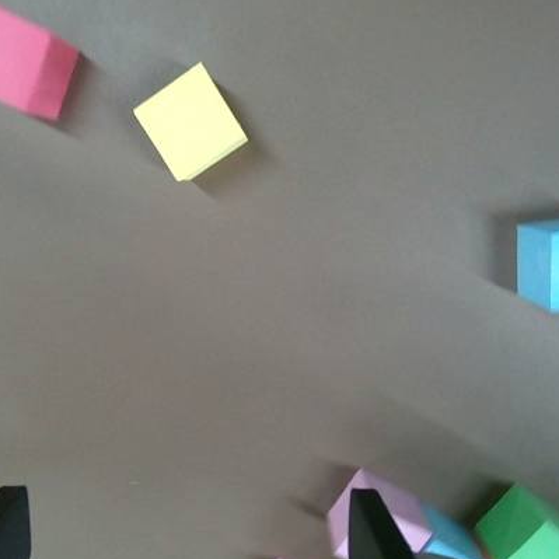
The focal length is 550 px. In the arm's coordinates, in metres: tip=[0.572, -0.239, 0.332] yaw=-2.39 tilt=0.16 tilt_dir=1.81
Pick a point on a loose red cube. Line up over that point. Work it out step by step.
Loose red cube: at (18, 59)
Where the gripper would land: (240, 299)
Error right in the picture ≈ -0.160 m
Error up in the picture ≈ 0.195 m
Picture right, in the arm's axes = (cos(yaw), sin(yaw)) = (cos(-2.39), sin(-2.39)) = (-0.731, -0.683)
Picture up, in the arm's axes = (-sin(yaw), cos(yaw)) = (0.683, -0.731)
Move = error right × picture right + error up × picture up = -0.160 × (-0.731, -0.683) + 0.195 × (0.683, -0.731) = (0.250, -0.033) m
Target = tip + move = (0.572, -0.239) + (0.250, -0.033) = (0.822, -0.272) m
Distance to move = √(0.250² + (-0.033)²) = 0.252 m
Lined up before the move (within 0.02 m)? 0.252 ≥ 0.02, so no
